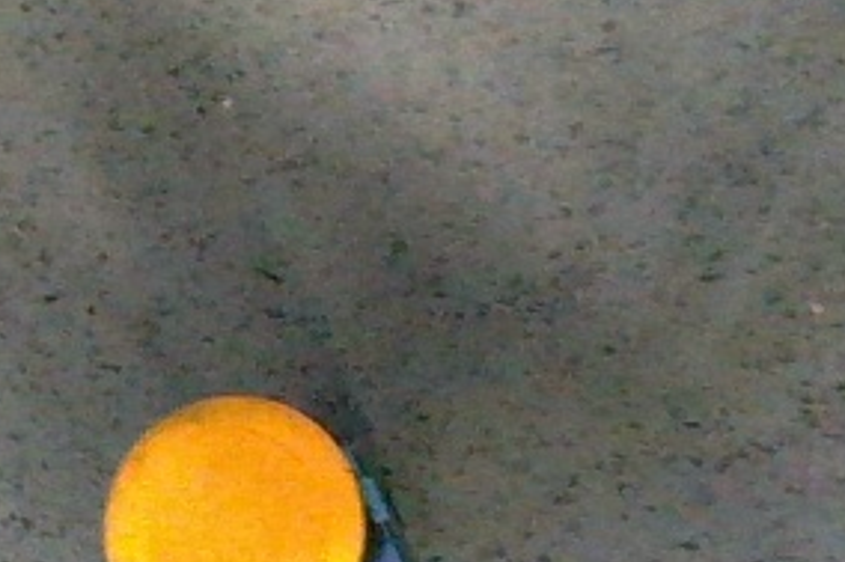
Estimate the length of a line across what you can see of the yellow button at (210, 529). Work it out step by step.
Actual size ≈ 3.7 cm
Edge pixels: (105, 529), (364, 529)
Size in the image = 364 - 105 = 259 px
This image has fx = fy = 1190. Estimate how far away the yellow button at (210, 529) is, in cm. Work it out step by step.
Depth = focal length · actual size / size in the image = 1190 · 3.7 / 259 = 17.0 cm
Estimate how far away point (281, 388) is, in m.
0.25
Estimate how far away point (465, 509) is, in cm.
23.6
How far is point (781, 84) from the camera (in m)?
0.24
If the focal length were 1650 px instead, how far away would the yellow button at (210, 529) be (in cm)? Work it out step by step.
Depth = focal length · actual size / size in the image = 1650 · 3.7 / 259 = 23.6 cm
